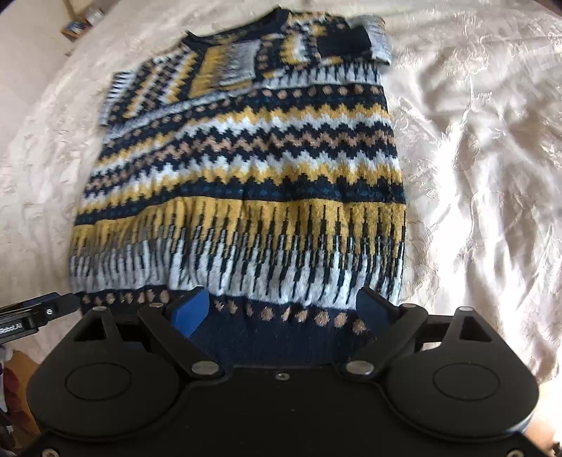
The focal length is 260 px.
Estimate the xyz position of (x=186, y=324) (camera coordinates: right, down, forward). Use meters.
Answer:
(-0.041, 0.040, 0.101)

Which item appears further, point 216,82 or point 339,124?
point 216,82

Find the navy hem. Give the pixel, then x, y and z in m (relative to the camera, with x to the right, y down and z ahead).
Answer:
(274, 337), at (-0.008, 0.095, 0.220)

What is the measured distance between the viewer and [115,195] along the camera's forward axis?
28.4 cm

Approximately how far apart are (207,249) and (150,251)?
0.066m

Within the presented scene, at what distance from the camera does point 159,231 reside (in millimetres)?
253

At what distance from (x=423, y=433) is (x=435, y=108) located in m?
0.288

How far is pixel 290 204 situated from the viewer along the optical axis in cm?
24.4

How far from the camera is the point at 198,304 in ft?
0.380

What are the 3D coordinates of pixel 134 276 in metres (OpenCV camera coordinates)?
(-0.160, 0.049, 0.245)

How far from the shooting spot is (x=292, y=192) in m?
0.245

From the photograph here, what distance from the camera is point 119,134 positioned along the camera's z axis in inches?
12.41

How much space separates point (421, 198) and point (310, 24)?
31.1cm

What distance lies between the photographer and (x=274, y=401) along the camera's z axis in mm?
46

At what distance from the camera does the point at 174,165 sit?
27.9 centimetres

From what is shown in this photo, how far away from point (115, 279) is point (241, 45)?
0.355 m

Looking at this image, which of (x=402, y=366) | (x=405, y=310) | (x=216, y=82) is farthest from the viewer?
(x=216, y=82)
